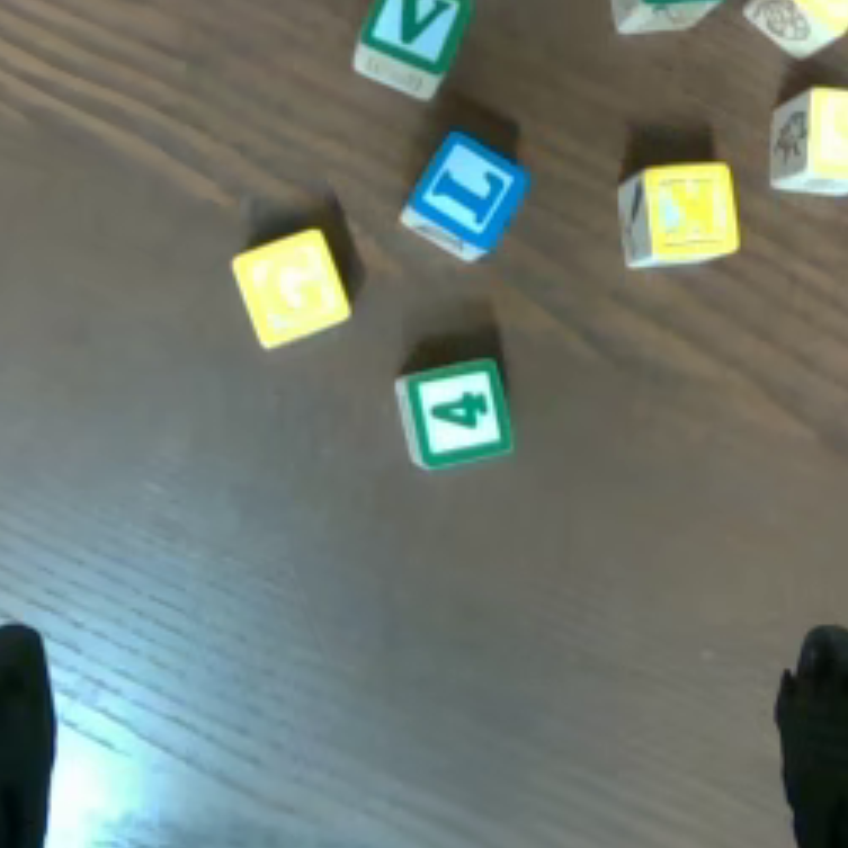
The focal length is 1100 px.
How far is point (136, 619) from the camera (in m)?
0.36
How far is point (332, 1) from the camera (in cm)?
38.8
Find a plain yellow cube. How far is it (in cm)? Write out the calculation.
Position in the image: (680, 217)
Edges: (619, 219), (733, 210)
Size in pixels = sqrt((733 - 619)^2 + (219 - 210)^2) = 114 px
Real size: about 3.8 cm
Distance from the camera = focal length * real size / size in pixels = 1100 * 3.8 / 114 = 36.7 cm
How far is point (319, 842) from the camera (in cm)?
36.4
